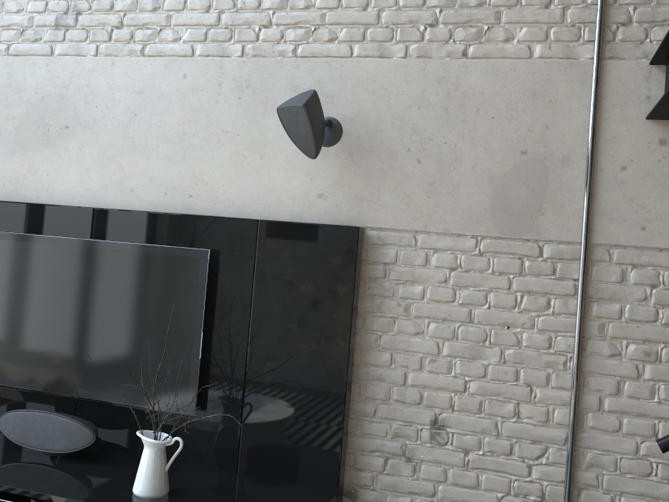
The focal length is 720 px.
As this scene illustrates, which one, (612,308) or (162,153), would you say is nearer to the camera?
(612,308)

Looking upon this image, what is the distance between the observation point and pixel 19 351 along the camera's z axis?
11.7ft

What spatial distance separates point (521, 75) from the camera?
3.11 m

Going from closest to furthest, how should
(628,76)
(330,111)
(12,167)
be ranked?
(628,76) < (330,111) < (12,167)

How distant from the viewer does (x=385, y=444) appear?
3245mm

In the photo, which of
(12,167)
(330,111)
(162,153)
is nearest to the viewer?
(330,111)

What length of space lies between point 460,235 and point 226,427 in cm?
139

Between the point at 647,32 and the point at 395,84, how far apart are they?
1.08 metres

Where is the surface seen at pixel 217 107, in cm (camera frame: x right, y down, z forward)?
(-57, -70, 349)

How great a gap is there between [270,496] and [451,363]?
96 centimetres

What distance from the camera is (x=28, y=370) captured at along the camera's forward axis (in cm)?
356

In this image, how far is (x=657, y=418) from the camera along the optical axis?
2962mm

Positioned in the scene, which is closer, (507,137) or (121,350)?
(507,137)

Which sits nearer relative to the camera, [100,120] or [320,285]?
[320,285]

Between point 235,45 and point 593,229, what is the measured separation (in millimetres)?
1880

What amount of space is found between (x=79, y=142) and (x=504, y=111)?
214cm

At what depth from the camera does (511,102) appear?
3.12 meters

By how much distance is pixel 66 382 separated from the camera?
350 cm

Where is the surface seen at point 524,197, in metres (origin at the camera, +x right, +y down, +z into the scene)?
(0.82, -0.23, 3.10)

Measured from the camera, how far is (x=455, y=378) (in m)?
3.17

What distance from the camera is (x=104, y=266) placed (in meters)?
3.46

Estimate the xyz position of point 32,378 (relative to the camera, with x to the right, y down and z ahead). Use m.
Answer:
(-1.48, 0.63, 3.55)

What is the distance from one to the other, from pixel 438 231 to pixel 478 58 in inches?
31.3
